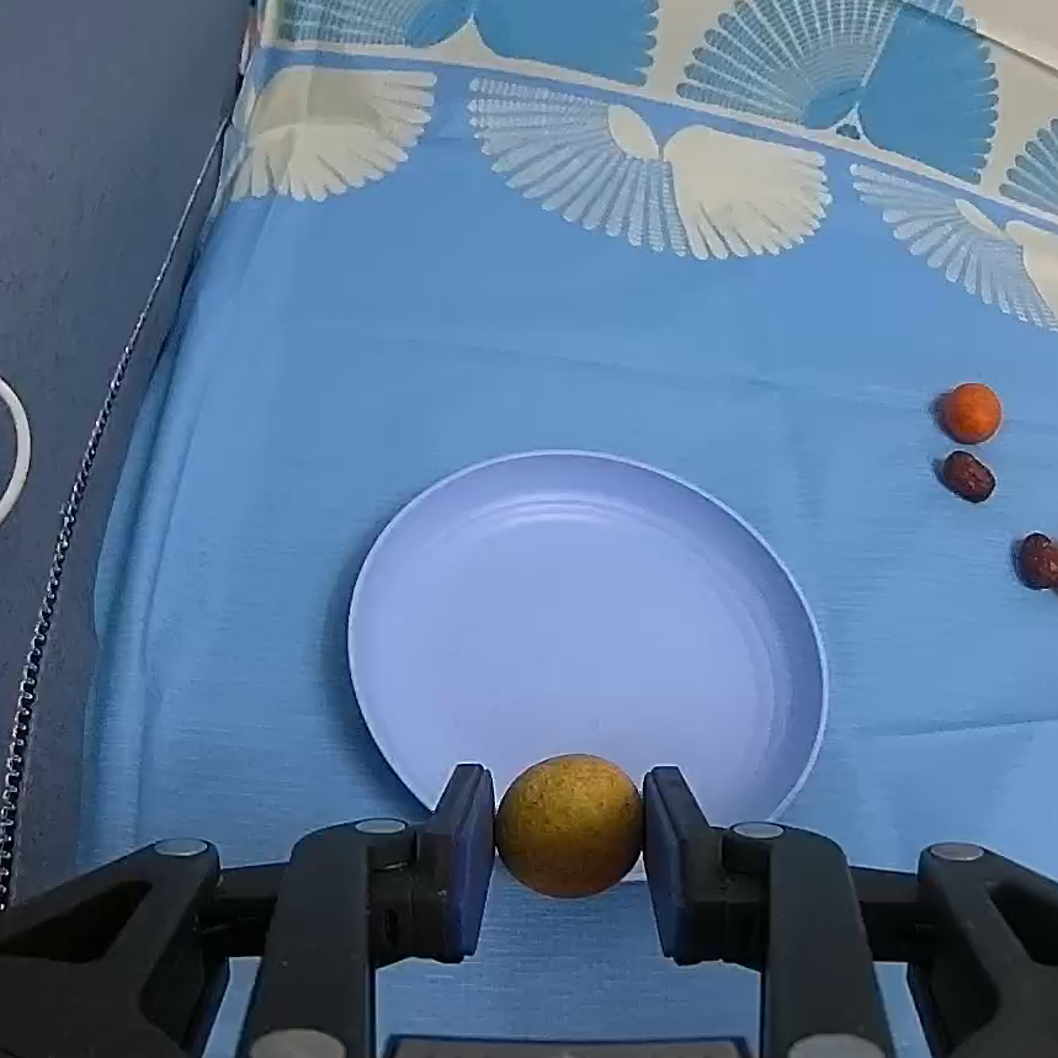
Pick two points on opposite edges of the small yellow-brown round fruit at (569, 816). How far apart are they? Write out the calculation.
Physical size ≈ 2.2 cm
Edge pixels: (569, 755), (569, 897)
Size in the image = 897 - 755 = 142 px
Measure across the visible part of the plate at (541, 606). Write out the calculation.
Physical size ≈ 20.0 cm
Edge pixels: (349, 619), (822, 647)
Size in the image = √((822 - 349)² + (647 - 619)²) = 474 px
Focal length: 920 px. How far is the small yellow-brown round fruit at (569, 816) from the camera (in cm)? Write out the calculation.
Depth = focal length × physical size / size in the image = 920 × 2.2 / 142 = 14.3 cm
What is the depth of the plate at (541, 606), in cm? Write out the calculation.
Depth = focal length × physical size / size in the image = 920 × 20.0 / 474 = 38.8 cm
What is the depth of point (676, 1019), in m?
0.31
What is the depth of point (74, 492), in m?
0.33
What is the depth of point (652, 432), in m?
0.48
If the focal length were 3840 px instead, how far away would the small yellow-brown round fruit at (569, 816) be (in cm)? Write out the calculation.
Depth = focal length × physical size / size in the image = 3840 × 2.2 / 142 = 59.5 cm
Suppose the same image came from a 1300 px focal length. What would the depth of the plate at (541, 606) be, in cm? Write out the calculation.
Depth = focal length × physical size / size in the image = 1300 × 20.0 / 474 = 54.9 cm
